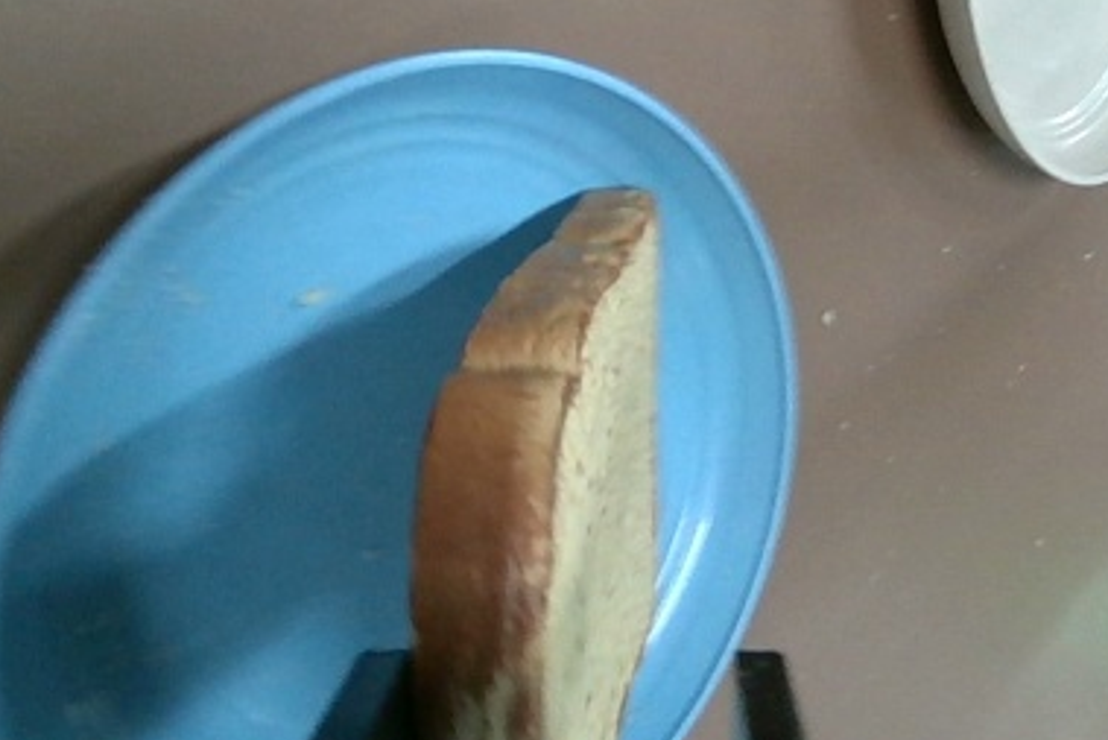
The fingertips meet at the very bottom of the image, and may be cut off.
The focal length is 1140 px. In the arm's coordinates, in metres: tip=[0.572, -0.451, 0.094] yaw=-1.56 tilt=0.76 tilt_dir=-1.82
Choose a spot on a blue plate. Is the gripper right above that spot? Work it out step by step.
Blue plate: pixel (171, 533)
Spot straight below the gripper: (555, 698)
Gap right in the picture ~ -0.023 m
Gap up in the picture ~ 0.001 m
Picture right, in the arm's axes = (cos(yaw), sin(yaw)) = (cos(-1.56), sin(-1.56)) = (0.011, -1.000)
Picture up, in the arm's axes = (-sin(yaw), cos(yaw)) = (1.000, 0.011)
Move = gap right * picture right + gap up * picture up = -0.023 * (0.011, -1.000) + 0.001 * (1.000, 0.011) = (0.001, 0.023) m
New position = tip + move = (0.572, -0.451) + (0.001, 0.023) = (0.573, -0.428) m
Length of the move = sqrt(0.001**2 + 0.023**2) = 0.023 m
Lined up (within 0.02 m)? 0.023 >= 0.02, so no
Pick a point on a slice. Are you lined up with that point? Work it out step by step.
Slice: pixel (542, 565)
Spot straight below the gripper: (555, 698)
Gap right in the picture ~ -0.008 m
Gap up in the picture ~ 0.028 m
Picture right, in the arm's axes = (cos(yaw), sin(yaw)) = (cos(-1.56), sin(-1.56)) = (0.011, -1.000)
Picture up, in the arm's axes = (-sin(yaw), cos(yaw)) = (1.000, 0.011)
Move = gap right * picture right + gap up * picture up = -0.008 * (0.011, -1.000) + 0.028 * (1.000, 0.011) = (0.028, 0.008) m
New position = tip + move = (0.572, -0.451) + (0.028, 0.008) = (0.600, -0.443) m
Length of the move = sqrt(0.028**2 + 0.008**2) = 0.029 m
Lined up (within 0.02 m)? 0.029 >= 0.02, so no
